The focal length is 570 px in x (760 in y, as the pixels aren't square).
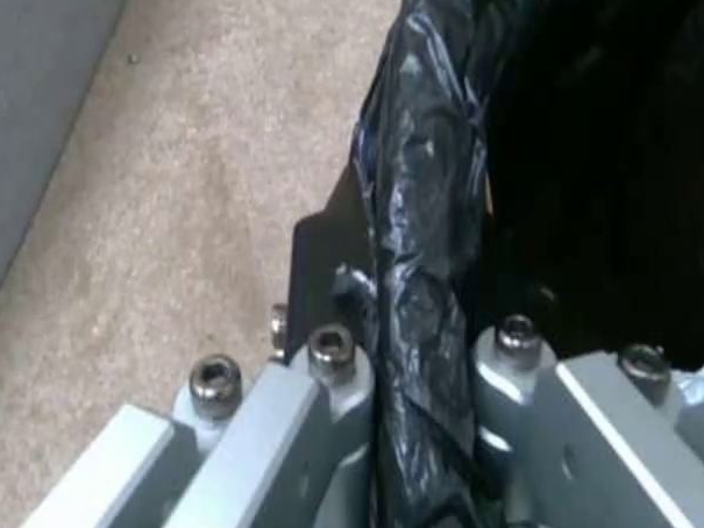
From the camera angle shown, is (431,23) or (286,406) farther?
(431,23)

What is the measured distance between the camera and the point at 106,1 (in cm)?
55.8

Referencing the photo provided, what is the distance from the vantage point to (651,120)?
23.5 cm

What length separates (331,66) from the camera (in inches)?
20.99

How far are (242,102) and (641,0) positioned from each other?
38.8 cm

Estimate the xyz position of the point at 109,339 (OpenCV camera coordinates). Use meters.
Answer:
(-0.193, 0.045, 0.444)

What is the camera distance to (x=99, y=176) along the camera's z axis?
0.51 m

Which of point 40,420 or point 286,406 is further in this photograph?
point 40,420

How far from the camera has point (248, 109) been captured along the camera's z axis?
52.3cm

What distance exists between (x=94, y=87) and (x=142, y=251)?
0.17 m

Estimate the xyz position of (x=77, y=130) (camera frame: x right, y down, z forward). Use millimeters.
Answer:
(-270, -98, 535)

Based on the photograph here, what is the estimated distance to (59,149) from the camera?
51.9 cm

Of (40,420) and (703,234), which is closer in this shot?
(703,234)

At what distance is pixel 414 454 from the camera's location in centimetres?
9.9

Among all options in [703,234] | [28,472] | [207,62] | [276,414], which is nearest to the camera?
[276,414]

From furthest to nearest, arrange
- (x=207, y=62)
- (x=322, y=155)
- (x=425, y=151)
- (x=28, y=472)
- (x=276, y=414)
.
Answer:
(x=207, y=62)
(x=322, y=155)
(x=28, y=472)
(x=425, y=151)
(x=276, y=414)

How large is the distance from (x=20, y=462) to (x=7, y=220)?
0.16 meters

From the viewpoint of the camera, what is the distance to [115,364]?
0.43 metres

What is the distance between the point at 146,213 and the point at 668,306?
15.68 inches

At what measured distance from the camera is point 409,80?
117 mm

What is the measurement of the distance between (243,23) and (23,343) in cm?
30.8

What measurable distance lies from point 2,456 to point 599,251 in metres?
0.42

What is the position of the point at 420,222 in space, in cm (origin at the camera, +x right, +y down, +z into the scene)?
(1.3, -0.6, 10.9)
